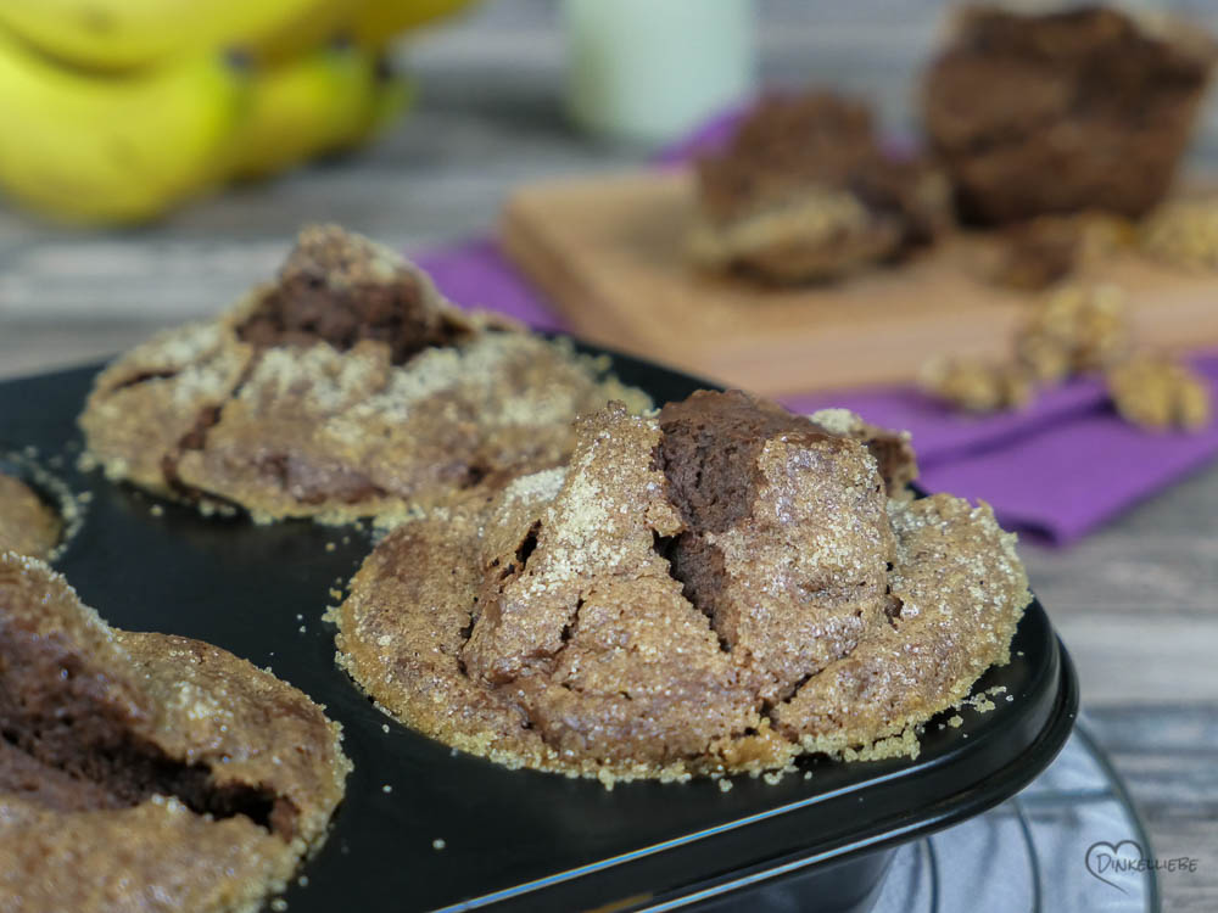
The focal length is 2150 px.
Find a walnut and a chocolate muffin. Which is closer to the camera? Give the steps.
Walnut: pixel (977, 384), depth ~ 45.6 cm
Chocolate muffin: pixel (687, 601), depth ~ 30.1 cm
Depths: 30.1 < 45.6
Answer: chocolate muffin
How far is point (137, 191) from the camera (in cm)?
56.7
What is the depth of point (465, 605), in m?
0.311
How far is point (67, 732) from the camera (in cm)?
28.1
